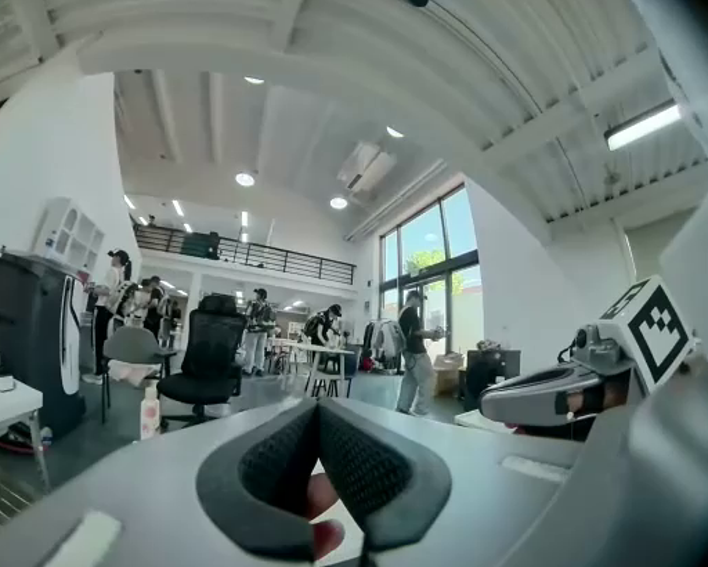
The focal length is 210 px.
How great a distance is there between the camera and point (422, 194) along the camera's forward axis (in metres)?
4.93

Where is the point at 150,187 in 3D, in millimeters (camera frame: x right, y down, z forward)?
(-5748, -2959, 4032)

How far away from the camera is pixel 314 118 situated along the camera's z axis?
13.087 feet

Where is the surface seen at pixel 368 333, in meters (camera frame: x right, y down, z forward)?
(0.419, 1.391, 5.703)

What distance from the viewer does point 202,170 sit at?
15.783 feet

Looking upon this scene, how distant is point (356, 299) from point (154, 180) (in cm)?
732.9

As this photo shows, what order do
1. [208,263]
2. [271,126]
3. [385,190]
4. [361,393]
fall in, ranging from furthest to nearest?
1. [385,190]
2. [208,263]
3. [271,126]
4. [361,393]

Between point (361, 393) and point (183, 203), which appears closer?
point (361, 393)

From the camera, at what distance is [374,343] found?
5371 mm

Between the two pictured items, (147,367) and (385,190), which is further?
(385,190)

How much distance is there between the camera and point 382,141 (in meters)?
4.55

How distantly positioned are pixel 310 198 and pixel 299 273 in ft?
8.49

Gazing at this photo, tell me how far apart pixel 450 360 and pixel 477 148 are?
3291 millimetres

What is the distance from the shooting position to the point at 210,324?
1420 millimetres

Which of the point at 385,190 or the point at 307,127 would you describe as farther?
the point at 385,190

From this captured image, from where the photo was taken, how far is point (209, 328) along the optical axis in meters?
1.40

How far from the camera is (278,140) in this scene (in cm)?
450.8

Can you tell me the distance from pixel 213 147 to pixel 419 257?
627.1 cm

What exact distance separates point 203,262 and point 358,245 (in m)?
4.94

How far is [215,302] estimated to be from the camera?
59.13 inches

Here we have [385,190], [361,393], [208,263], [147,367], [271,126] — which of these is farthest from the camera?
[385,190]

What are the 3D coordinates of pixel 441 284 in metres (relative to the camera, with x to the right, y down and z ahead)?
(1.999, 0.004, 4.688)

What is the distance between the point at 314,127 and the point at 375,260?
13.110 ft
